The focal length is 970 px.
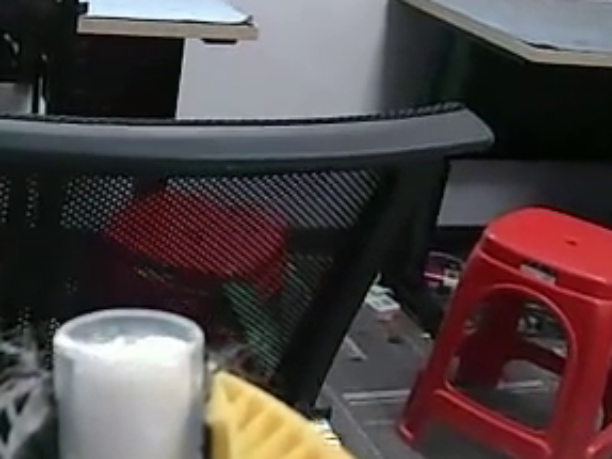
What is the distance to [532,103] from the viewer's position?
194.9 centimetres

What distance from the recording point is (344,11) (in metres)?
1.980

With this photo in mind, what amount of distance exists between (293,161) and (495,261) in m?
1.000

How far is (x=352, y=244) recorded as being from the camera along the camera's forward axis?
51.5 cm

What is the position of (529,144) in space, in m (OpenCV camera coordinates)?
(0.434, -0.170, 1.996)

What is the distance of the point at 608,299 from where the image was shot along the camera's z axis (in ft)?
4.436

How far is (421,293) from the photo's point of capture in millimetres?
1823

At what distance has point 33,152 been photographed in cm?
41.5

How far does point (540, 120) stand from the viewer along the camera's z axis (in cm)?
197.9

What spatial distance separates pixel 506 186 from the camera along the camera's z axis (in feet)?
6.679

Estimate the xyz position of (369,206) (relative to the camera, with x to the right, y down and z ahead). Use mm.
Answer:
(32, -12, 500)
